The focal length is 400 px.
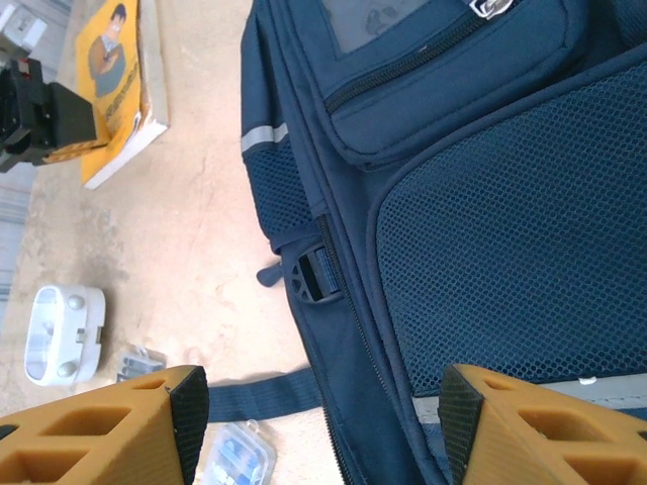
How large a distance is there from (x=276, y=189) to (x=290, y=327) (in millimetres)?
90

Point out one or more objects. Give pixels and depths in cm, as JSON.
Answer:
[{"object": "student bag", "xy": [455, 253], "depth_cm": 15.6}]

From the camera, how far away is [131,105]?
0.386 m

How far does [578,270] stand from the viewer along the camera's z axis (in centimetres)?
13.3

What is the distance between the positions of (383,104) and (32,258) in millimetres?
524

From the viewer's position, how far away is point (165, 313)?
33.6 cm

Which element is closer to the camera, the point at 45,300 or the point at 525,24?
the point at 525,24

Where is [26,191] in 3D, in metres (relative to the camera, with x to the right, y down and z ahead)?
(-0.432, -0.071, 0.579)

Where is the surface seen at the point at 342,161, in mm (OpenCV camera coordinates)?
(11, -40, 202)

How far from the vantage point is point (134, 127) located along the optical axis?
376 millimetres

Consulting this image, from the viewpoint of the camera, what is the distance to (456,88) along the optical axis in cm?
17.2

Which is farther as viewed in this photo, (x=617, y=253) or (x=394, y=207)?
(x=394, y=207)

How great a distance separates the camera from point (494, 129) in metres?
0.155

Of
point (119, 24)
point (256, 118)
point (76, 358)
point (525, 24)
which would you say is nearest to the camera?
point (525, 24)

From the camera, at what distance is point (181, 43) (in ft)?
1.272

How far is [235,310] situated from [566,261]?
0.218m

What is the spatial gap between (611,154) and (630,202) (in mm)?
18

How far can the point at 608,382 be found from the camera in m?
0.124
